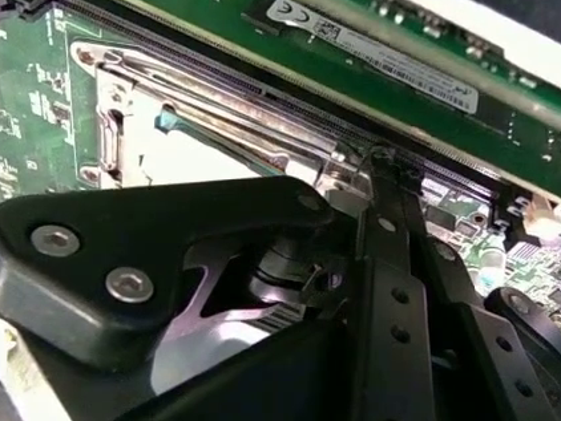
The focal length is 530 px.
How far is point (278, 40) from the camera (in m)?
0.103
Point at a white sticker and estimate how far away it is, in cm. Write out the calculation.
Pixel: (434, 83)
Edge pixels: (272, 5), (476, 103)
Apparent size = √((476 − 272)² + (103 − 5)²) = 226 px
Real size ≈ 4.7 cm
Distance from the camera = focal length × real size / apparent size = 530 × 4.7 / 226 = 11.0 cm
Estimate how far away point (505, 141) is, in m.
0.110
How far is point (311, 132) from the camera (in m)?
0.151
